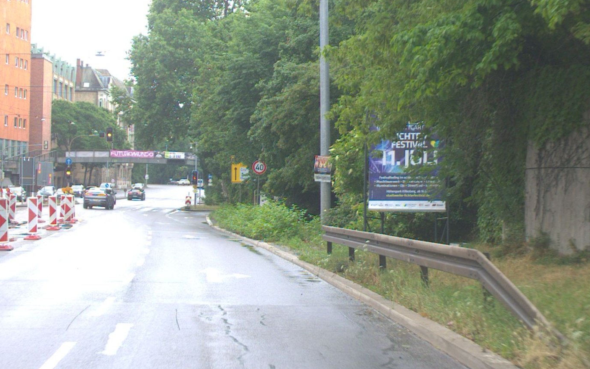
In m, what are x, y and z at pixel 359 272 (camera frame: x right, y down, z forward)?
(1.08, 1.46, 24.65)

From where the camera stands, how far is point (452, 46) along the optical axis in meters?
18.3

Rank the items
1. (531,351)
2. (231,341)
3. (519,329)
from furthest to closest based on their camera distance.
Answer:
(231,341)
(519,329)
(531,351)

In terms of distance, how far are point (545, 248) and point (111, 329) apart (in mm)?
9005

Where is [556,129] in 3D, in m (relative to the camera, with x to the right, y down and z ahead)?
(3.89, -0.81, 22.03)

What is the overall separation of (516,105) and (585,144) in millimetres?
1784

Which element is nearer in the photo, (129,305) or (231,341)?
(231,341)

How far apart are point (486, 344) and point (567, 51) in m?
9.53

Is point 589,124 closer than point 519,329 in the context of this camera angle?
No

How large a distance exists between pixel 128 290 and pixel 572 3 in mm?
7878

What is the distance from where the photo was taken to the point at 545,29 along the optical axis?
2057cm

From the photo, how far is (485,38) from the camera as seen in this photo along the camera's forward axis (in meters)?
18.6

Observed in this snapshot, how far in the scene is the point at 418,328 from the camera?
53.2 ft

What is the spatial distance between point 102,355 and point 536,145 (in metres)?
11.7

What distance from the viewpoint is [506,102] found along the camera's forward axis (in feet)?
78.9

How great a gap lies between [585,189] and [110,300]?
7130 millimetres

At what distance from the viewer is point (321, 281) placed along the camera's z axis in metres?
24.6

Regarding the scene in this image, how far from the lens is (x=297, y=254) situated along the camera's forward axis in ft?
115

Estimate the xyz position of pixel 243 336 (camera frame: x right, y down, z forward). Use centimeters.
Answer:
(-53, 156, 1521)

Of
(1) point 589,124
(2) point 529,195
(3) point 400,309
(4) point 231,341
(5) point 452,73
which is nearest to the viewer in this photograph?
(4) point 231,341

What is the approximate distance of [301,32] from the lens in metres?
61.7

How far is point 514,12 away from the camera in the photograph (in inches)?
742

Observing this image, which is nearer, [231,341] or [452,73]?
[231,341]
